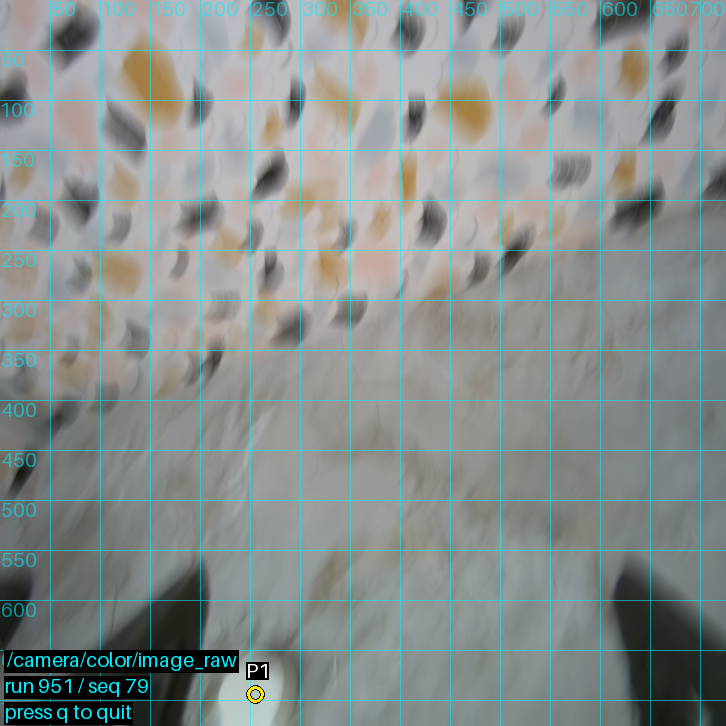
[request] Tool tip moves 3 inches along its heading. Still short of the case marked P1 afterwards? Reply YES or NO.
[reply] YES
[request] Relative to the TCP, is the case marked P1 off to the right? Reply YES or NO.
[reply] NO
